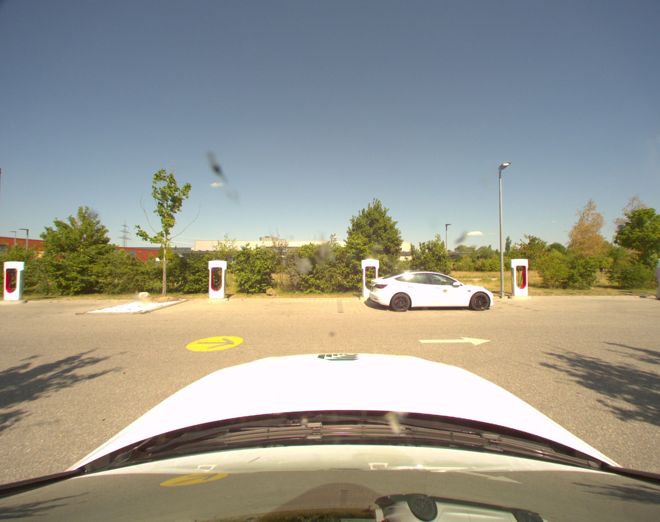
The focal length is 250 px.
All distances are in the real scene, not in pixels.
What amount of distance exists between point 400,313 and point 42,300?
16674mm

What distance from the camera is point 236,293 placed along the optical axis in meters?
13.4

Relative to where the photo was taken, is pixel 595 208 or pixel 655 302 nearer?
pixel 655 302

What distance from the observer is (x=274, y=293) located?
1242 centimetres

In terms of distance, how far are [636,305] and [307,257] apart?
14133mm

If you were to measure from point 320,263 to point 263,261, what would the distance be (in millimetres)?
3190

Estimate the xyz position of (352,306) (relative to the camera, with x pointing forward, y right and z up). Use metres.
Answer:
(9.67, 0.70, -1.82)

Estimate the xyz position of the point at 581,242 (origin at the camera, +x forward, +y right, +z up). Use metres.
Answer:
(28.16, 28.21, 1.95)

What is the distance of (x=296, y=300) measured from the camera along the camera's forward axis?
11127mm

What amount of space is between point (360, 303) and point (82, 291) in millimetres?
15716

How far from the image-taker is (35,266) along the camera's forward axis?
1340 centimetres

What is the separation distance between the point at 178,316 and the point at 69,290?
36.3 ft

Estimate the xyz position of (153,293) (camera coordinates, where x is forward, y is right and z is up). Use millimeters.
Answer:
(13992, -10245, -1905)

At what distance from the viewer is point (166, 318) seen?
7680 mm

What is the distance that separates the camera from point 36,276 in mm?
13927

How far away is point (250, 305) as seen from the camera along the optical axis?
9.89 meters

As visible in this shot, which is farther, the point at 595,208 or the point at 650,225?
the point at 595,208

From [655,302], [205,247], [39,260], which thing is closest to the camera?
[655,302]

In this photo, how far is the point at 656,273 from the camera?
11.3 metres

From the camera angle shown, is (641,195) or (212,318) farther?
(641,195)

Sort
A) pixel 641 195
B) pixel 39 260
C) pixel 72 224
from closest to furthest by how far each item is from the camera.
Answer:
pixel 39 260, pixel 72 224, pixel 641 195

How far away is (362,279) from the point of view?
13.9 metres

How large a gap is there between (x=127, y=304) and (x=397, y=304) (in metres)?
10.8
